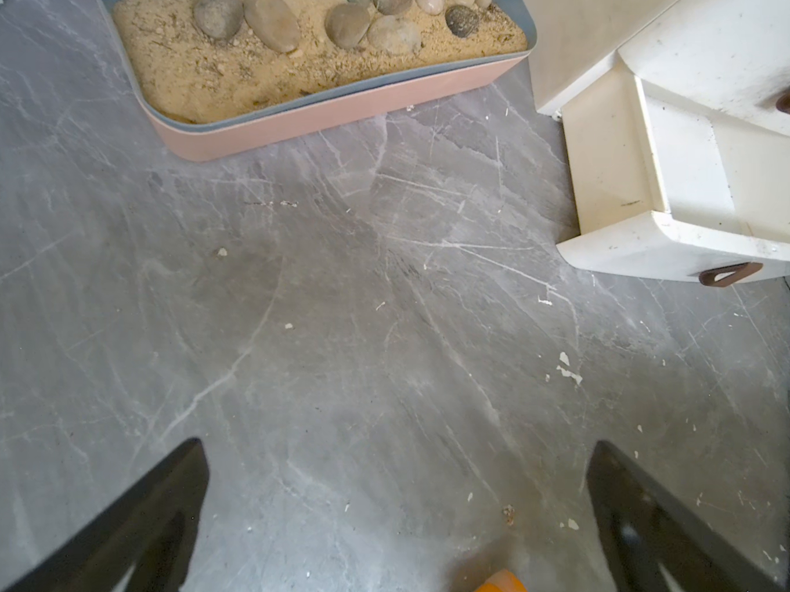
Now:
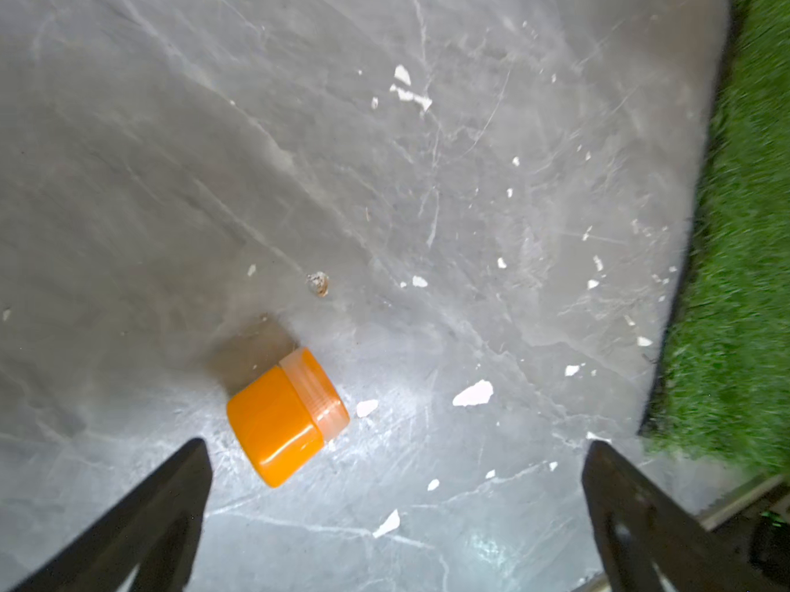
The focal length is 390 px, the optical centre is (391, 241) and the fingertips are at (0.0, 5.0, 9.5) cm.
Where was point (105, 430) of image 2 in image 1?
out of view
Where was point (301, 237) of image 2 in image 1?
[500, 474]
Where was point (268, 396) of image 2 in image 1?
out of view
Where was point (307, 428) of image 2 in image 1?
out of view
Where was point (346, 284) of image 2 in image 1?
[524, 518]
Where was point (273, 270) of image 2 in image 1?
[482, 499]
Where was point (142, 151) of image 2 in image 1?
[423, 404]
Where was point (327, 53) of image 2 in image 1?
[521, 343]
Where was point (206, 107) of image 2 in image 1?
[457, 377]
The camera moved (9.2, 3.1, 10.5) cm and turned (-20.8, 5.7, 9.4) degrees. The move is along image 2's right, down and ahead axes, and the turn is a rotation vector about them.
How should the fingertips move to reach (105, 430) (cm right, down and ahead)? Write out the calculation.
Match in image 1: out of view, so can't triangulate
Depth ≈ 13.4 cm
Right of the camera ≈ -9.9 cm
Down from the camera ≈ 6.1 cm
Offset = (right, down, depth) - fingertips = (-9.9, 6.1, 13.4) - (0.0, 5.0, 9.5) = (-9.9, 1.1, 3.9) cm
Is that point where the fingertips would close? no
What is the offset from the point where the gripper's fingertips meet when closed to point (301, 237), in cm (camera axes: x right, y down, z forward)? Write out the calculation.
Match in image 1: (500, 474)
Lens distortion: small
Without the rotation = (500, 474) rotated by (20.8, -5.7, -9.4) degrees = (469, 293)
Disparity in x = 469 - 301 = 168 px
Pixels from centre = 469 - 391 = 78 px
Depth = (focal length × move right - pixels from centre × move ahead) / disparity = (390 × 9.2 - 78 × 10.5) / 168 = (3588 - 819) / 168 = 2769 / 168 = 16.5 cm
Right of the camera = (x - centre x) × depth / focal length = (301 - 391) × 16.5 / 390 = -3.8 cm
Down from the camera = (y - centre y) × depth / focal length = (237 - 241) × 16.5 / 390 = -0.2 cm
Offset = (right, down, depth) - fingertips = (-3.8, -0.2, 16.5) - (0.0, 5.0, 9.5) = (-3.8, -5.2, 7.0) cm
Is that point where the fingertips would close? no
